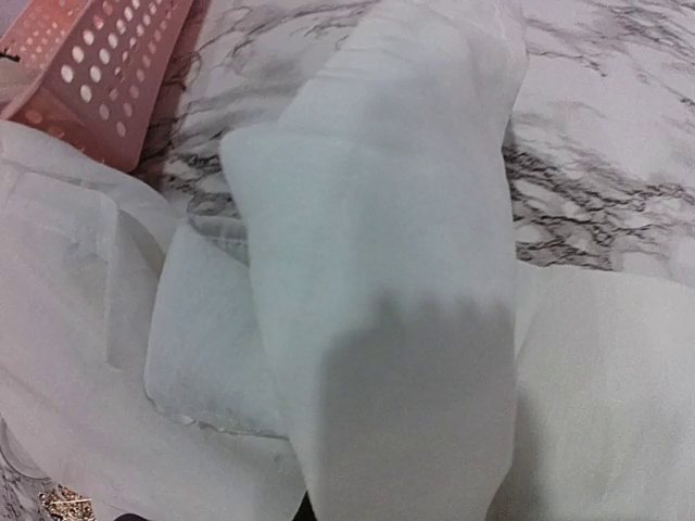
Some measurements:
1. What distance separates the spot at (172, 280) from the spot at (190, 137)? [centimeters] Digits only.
11.3
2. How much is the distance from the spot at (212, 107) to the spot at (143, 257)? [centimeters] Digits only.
11.6
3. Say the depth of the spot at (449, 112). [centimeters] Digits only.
12.6
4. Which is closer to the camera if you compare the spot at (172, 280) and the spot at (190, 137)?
spot at (172, 280)
